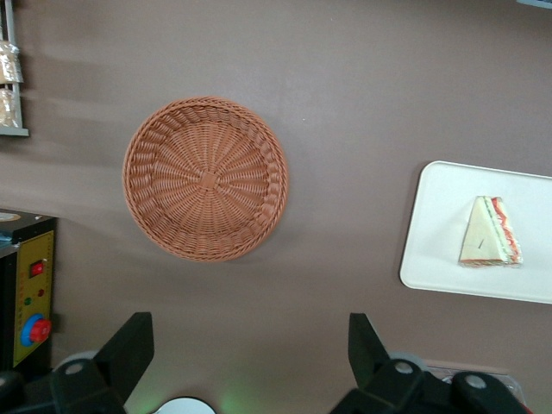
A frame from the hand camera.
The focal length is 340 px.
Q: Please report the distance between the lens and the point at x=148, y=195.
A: roughly 62.5 centimetres
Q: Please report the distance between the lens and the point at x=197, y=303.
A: roughly 69.0 centimetres
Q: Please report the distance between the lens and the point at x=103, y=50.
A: roughly 59.6 centimetres
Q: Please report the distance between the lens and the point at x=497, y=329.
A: roughly 72.7 centimetres
